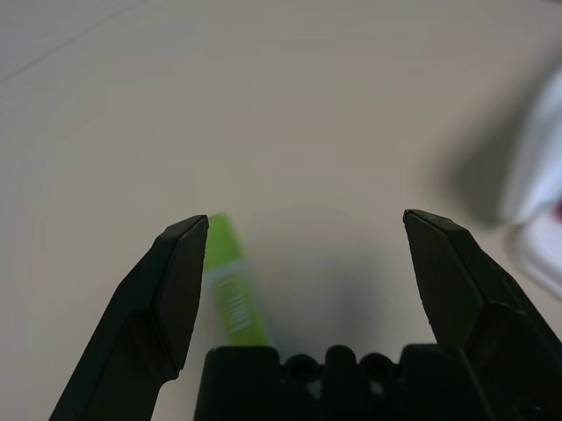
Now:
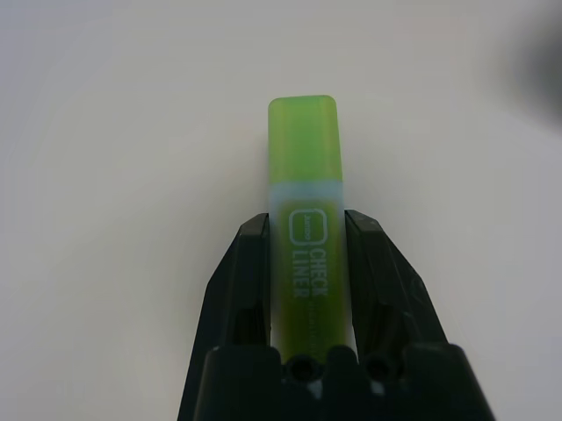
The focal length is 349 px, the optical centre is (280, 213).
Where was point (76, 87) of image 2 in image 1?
[76, 186]
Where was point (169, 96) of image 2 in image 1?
[155, 196]
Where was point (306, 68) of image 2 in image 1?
[264, 177]
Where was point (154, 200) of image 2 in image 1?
hidden
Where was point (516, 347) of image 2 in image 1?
hidden
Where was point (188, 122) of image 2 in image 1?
[169, 218]
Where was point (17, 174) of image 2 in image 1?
[17, 260]
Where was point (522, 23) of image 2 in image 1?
[421, 148]
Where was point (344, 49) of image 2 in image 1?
[294, 163]
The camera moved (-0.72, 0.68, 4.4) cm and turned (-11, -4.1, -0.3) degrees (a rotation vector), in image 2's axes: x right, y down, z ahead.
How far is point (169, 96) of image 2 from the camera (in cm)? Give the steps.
In image 1: (155, 196)
Lens distortion: small
With the camera's turn undone = (155, 196) rotated by (11, 4.1, 0.3) degrees = (180, 128)
Shift in y = 128 - 96 = 32 px
Pixels from centre = 128 - 213 = -85 px
Depth = (focal length * move down - pixels from centre * move ahead) / shift = (349 * 0.68 - (-85) * 4.4) / 32 = (237.32 - (-374)) / 32 = 611.32 / 32 = 19.1 cm
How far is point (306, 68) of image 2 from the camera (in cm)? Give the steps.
In image 1: (264, 177)
Lens distortion: small
With the camera's turn undone = (264, 177) rotated by (11, 4.1, 0.3) degrees = (289, 107)
Shift in y = 107 - 68 = 39 px
Pixels from centre = 107 - 213 = -106 px
Depth = (focal length * move down - pixels from centre * move ahead) / shift = (349 * 0.68 - (-106) * 4.4) / 39 = (237.32 - (-466.4)) / 39 = 703.72 / 39 = 18.0 cm
